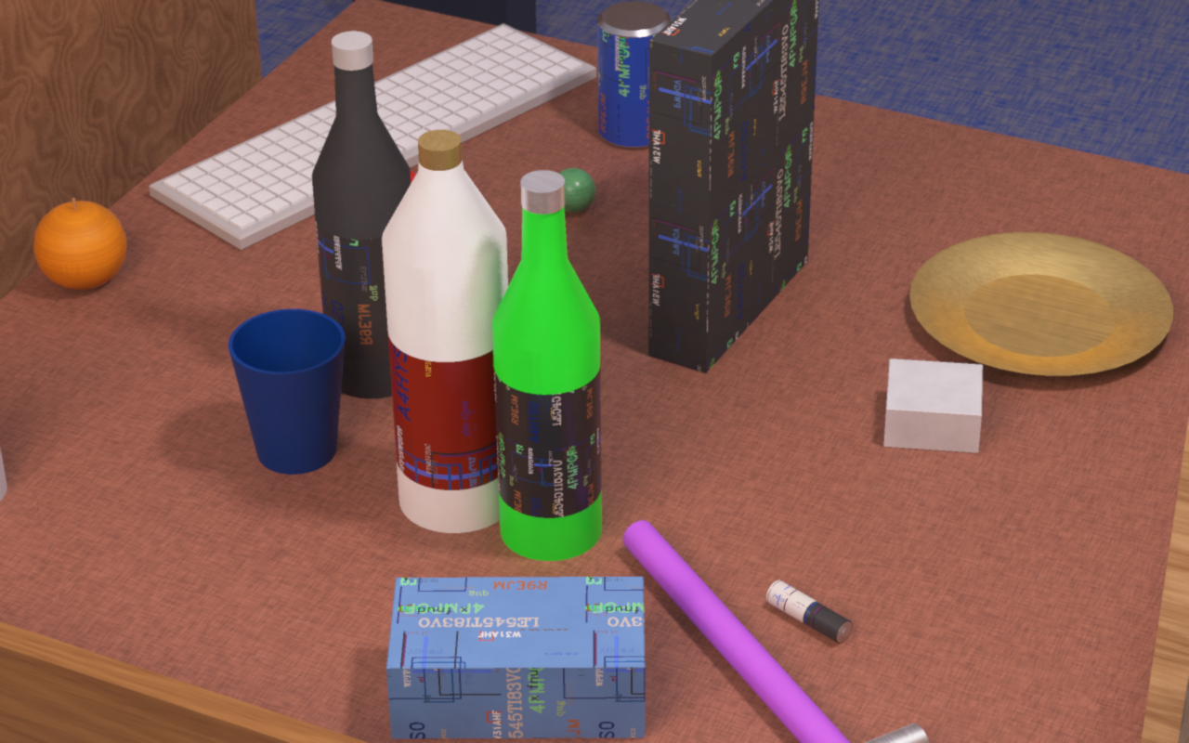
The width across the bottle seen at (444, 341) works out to 8cm.
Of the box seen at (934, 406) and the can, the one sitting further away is the can.
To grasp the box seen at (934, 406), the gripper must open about 7cm.
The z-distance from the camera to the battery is 187cm.
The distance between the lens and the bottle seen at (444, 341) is 187cm.
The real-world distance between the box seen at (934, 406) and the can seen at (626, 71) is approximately 51cm.
